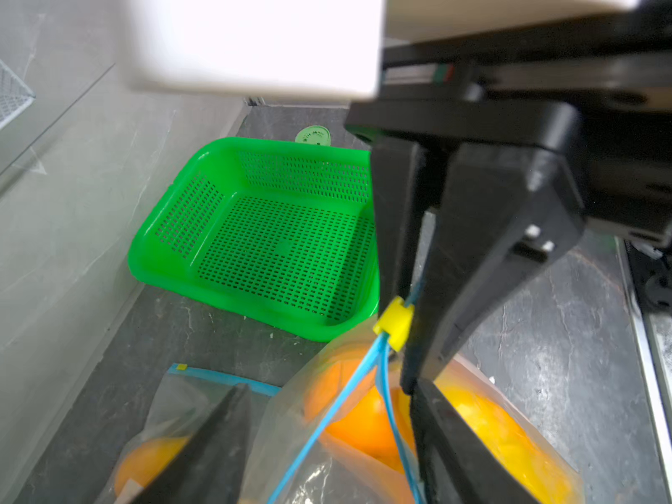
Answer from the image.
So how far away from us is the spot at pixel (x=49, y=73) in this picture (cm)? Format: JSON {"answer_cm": 35.5}
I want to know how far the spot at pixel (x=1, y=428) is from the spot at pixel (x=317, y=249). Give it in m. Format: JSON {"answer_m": 0.476}
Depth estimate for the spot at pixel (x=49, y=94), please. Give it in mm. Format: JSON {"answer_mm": 359}
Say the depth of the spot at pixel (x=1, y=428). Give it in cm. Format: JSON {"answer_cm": 37.3}
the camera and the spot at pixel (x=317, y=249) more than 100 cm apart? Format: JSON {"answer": false}
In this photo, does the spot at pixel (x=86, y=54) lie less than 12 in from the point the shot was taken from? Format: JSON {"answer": false}
